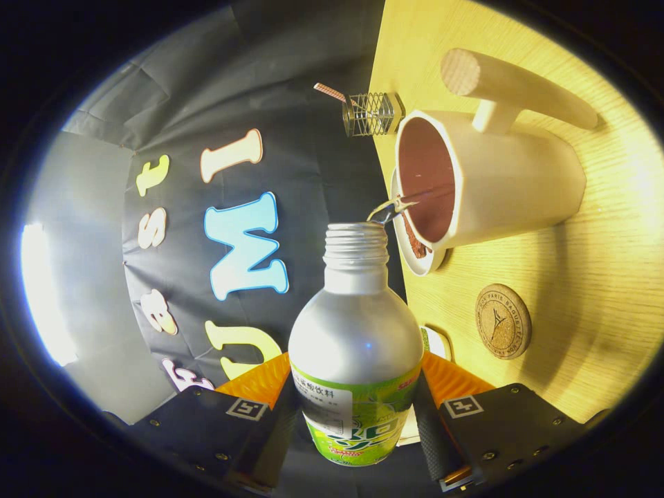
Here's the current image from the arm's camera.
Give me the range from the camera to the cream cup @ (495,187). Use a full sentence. Measured from the camera, the cream cup @ (495,187) is 6.3 cm away.
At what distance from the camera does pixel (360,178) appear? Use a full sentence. Measured from the camera, pixel (360,178) is 62.1 cm away.
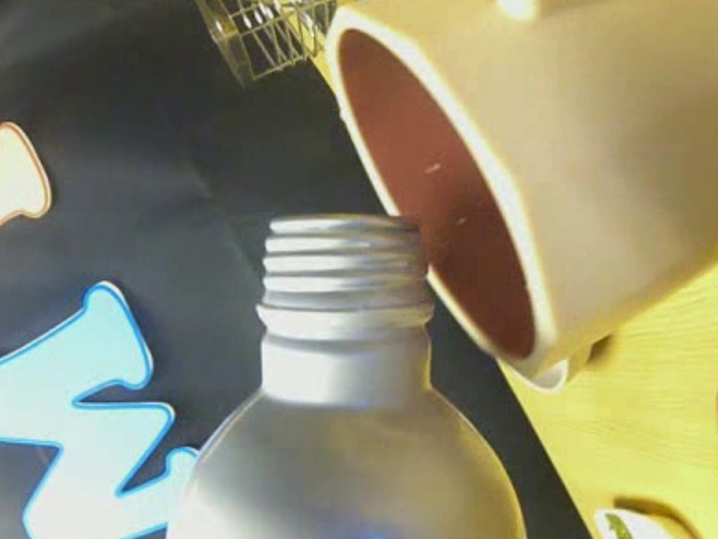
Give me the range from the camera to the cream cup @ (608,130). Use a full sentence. Measured from the camera, the cream cup @ (608,130) is 6.9 cm away.
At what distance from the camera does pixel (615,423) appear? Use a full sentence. Measured from the camera, pixel (615,423) is 33.5 cm away.
